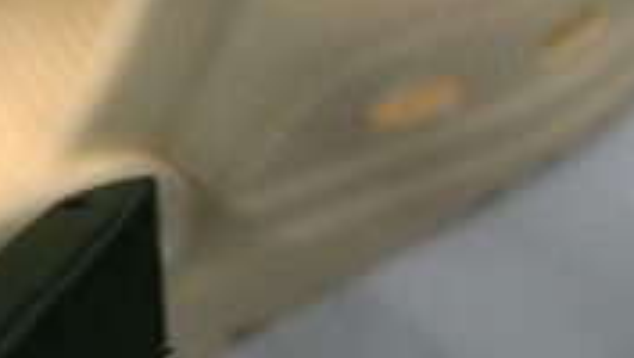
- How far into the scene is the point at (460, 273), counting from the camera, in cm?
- The camera is 16.7cm from the point at (460, 273).
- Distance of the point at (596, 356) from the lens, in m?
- It's 0.153m away.
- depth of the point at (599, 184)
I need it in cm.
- Maybe 16.9cm.
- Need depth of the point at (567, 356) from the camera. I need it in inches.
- I'd estimate 6.1in.
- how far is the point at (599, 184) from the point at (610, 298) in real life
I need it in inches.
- It's about 1.1in.
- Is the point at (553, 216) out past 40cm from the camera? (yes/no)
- no
